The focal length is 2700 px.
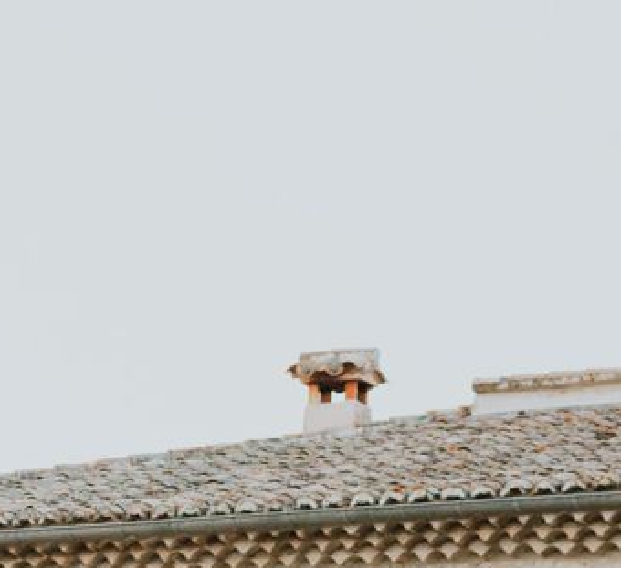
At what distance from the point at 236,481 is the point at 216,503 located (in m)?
0.98

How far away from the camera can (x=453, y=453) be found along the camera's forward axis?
23.6 m

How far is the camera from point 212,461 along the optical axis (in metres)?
24.9

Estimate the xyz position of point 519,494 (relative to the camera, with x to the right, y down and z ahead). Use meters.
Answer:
(1.68, 1.69, 21.71)

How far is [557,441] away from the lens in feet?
77.6

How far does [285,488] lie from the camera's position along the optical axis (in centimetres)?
2299

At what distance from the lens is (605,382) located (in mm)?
26769

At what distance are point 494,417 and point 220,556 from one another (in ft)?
12.6

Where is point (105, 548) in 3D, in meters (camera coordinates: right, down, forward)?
(-1.77, 2.28, 23.15)

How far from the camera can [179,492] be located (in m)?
23.4

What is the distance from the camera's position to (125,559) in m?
23.1

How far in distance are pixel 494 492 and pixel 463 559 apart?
0.75 meters

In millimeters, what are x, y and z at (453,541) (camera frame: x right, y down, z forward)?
(1173, 2106, 22065)

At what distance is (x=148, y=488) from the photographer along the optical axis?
23.7m

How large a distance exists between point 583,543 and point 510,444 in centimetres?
209

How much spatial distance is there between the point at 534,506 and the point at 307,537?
2024mm

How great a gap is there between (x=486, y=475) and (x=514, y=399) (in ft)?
15.5

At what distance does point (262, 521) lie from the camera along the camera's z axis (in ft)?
73.6
